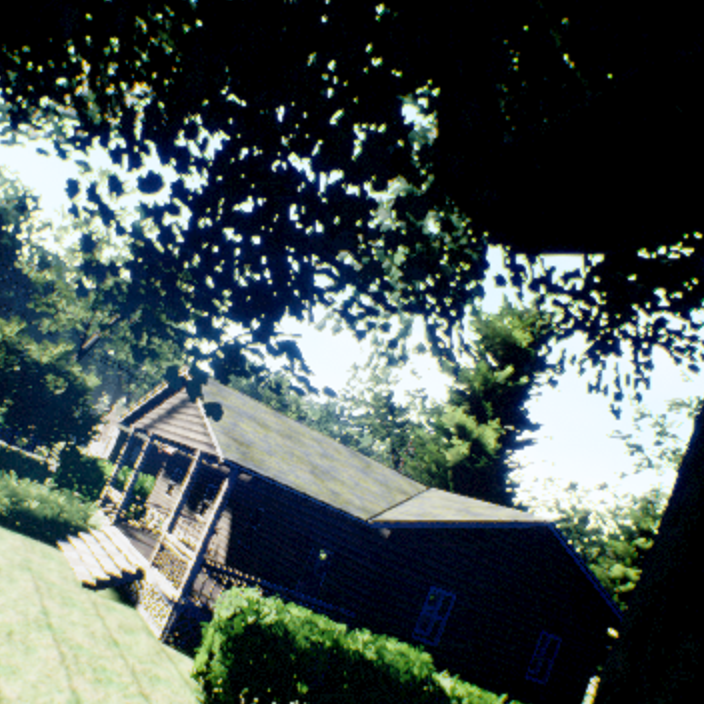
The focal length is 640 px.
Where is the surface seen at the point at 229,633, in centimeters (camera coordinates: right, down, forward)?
(-234, 534, 1140)

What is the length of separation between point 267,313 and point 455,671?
16561 mm

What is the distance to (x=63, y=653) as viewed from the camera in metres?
10.6

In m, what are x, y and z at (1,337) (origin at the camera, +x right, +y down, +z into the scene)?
(-17.58, -0.71, 30.35)

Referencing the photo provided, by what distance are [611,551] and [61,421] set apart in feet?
157

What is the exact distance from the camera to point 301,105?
11.8ft

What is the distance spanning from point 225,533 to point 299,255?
1987 cm

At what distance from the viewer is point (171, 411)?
2062cm

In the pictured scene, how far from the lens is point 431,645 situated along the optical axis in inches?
707

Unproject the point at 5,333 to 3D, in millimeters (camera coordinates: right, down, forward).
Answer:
(-17290, -905, 30236)

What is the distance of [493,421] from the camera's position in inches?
1428

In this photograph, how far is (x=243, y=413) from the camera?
18371mm

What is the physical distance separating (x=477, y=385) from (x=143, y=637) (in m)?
25.2

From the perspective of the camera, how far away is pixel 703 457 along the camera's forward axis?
131 inches

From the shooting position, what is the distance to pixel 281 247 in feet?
17.8

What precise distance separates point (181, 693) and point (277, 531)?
10.5 meters

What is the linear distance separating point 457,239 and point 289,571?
12.0 m

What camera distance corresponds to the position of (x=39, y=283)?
4477cm
